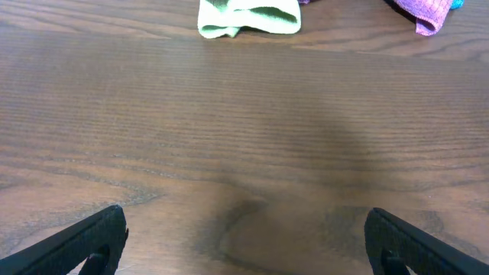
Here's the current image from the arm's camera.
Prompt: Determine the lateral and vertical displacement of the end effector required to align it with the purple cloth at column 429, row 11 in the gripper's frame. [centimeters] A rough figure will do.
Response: Right 22 centimeters, up 9 centimeters.

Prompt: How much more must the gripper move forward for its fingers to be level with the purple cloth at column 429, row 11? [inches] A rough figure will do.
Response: 10 inches.

